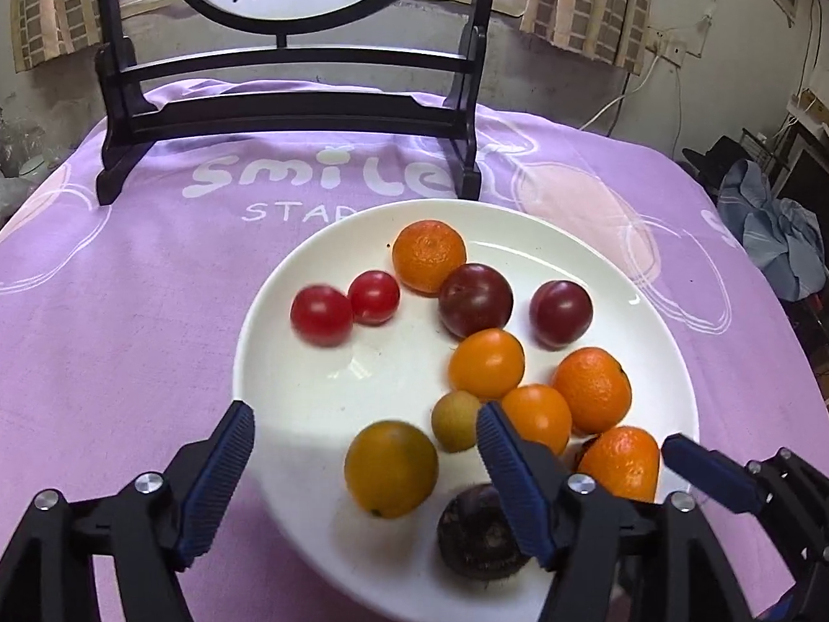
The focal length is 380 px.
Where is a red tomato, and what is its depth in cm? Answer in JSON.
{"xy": [375, 293], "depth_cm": 20.2}
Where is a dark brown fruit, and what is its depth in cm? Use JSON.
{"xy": [478, 544], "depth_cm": 12.3}
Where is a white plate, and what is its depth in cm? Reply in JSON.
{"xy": [313, 396], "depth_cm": 18.4}
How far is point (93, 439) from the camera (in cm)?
15.6
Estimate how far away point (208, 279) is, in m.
0.23
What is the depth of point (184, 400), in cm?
17.9
